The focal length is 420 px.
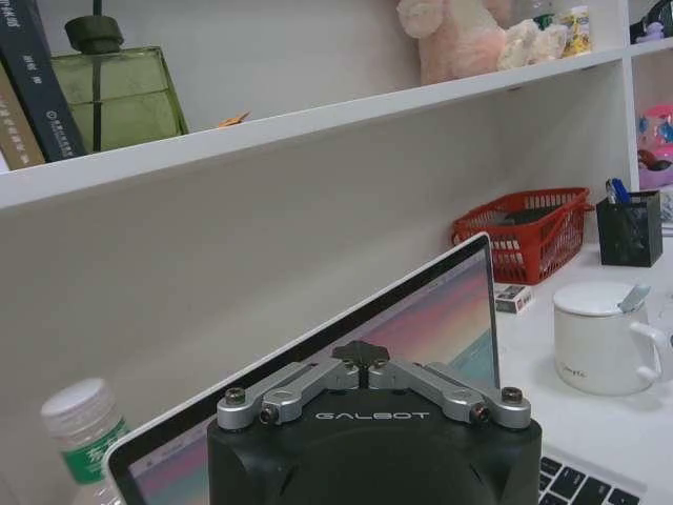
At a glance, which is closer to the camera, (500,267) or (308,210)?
(308,210)

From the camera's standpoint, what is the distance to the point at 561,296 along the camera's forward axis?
1.489 feet

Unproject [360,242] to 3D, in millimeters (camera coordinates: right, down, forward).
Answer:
(37, -25, 676)

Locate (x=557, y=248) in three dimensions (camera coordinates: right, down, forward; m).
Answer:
(0.391, -0.017, 0.731)

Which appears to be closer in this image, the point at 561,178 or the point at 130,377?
the point at 130,377

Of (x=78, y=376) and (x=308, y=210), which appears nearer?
(x=78, y=376)

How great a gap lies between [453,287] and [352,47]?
47.9 cm

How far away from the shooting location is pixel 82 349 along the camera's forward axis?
17.84 inches

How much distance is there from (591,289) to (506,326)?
0.569 feet

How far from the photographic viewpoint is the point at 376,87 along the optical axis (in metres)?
0.677

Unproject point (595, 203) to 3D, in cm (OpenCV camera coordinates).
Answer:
(49.6, -10.5, 79.0)

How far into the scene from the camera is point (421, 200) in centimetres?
75.5

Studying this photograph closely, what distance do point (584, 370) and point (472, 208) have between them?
47.5 cm

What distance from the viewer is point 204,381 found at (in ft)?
1.756

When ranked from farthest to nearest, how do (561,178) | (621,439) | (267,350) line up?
(561,178) > (267,350) > (621,439)

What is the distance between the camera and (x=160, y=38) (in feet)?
1.571

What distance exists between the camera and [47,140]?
0.890 feet

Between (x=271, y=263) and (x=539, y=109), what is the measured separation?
0.617 m

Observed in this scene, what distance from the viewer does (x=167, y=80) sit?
1.201ft

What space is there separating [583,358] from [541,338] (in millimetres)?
131

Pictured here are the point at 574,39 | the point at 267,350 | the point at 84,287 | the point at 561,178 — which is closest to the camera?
the point at 84,287

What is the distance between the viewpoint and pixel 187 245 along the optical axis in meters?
0.513

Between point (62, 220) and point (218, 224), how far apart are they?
0.169 metres
